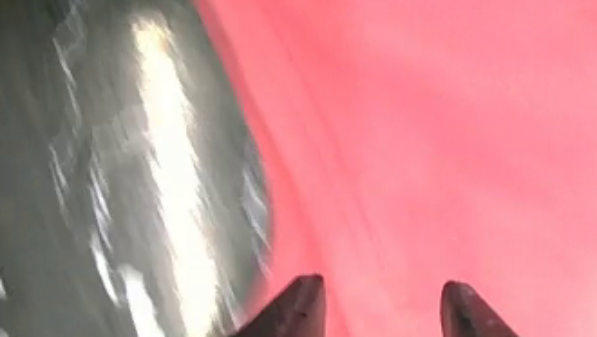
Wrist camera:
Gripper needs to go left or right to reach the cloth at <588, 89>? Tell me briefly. Going by the photo, right.
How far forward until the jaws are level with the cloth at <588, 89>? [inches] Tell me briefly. Roughly 3.3 inches ahead of the tips.
